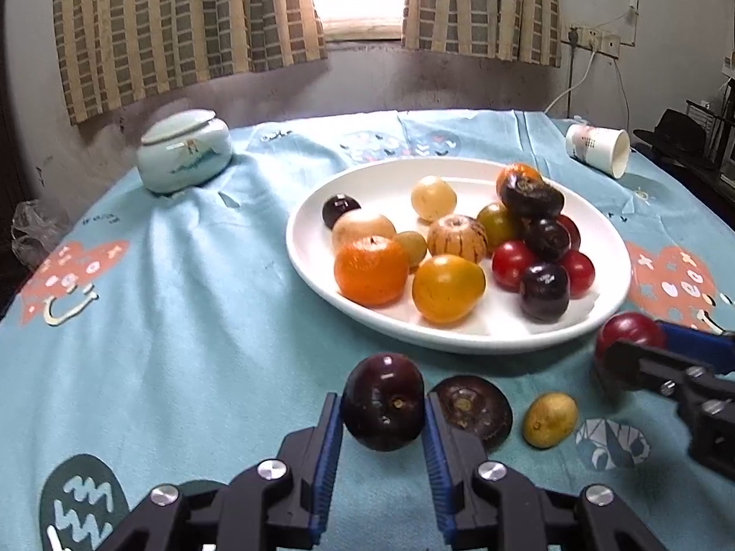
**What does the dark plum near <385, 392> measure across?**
Roughly 3 cm

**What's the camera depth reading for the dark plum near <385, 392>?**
Roughly 11 cm

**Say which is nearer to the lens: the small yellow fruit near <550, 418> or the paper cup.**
The small yellow fruit

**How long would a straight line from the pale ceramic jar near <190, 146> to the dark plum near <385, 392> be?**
Roughly 41 cm

